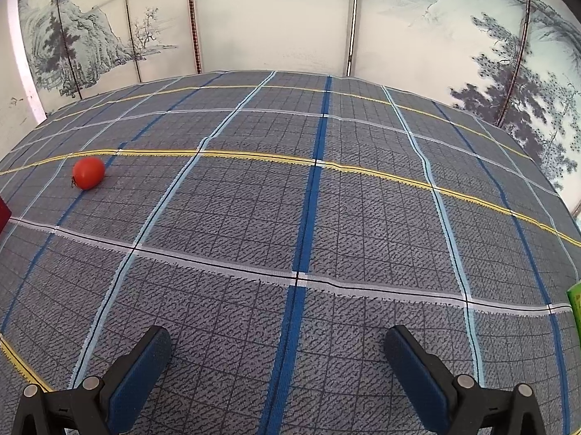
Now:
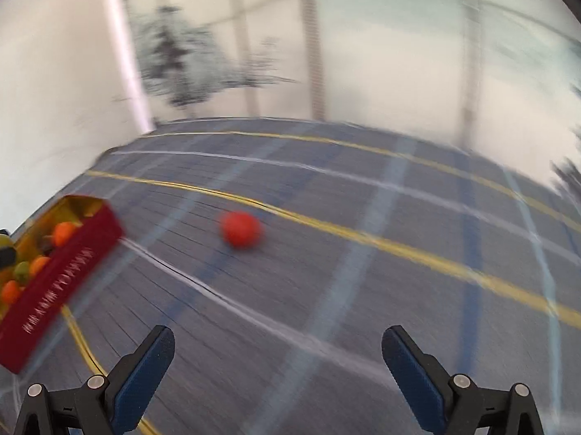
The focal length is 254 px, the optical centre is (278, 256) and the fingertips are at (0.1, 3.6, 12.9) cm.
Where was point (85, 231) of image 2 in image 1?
out of view
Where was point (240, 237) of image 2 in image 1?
[83, 179]
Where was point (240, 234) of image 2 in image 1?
[83, 177]
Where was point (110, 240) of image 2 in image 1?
[1, 222]
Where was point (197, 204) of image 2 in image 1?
[66, 168]
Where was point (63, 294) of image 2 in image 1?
out of view
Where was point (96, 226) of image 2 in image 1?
out of view
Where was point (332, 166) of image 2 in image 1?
[186, 106]
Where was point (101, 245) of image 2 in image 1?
out of view
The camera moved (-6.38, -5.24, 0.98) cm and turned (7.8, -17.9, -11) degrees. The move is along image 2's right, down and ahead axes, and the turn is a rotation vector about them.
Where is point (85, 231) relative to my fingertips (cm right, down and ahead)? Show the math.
In image 1: out of view, so can't triangulate
Depth ≈ 21.6 cm
Right of the camera ≈ -20.8 cm
Down from the camera ≈ -2.6 cm
Offset = (right, down, depth) − fingertips = (-20.8, -2.6, 21.6) − (0.1, 3.6, 12.9) = (-20.9, -6.2, 8.7) cm
Is that point where the fingertips would close? no
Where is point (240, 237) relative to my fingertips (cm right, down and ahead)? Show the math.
In image 1: (83, 179)
Lens distortion: too large to triangulate
Depth ≈ 21.6 cm
Right of the camera = (x − centre x) × depth / focal length = (240 − 278) × 21.6 / 254 = -3.2 cm
Down from the camera = (y − centre y) × depth / focal length = (237 − 256) × 21.6 / 254 = -1.6 cm
Offset = (right, down, depth) − fingertips = (-3.2, -1.6, 21.6) − (0.1, 3.6, 12.9) = (-3.3, -5.2, 8.7) cm
Is that point where the fingertips would close? no
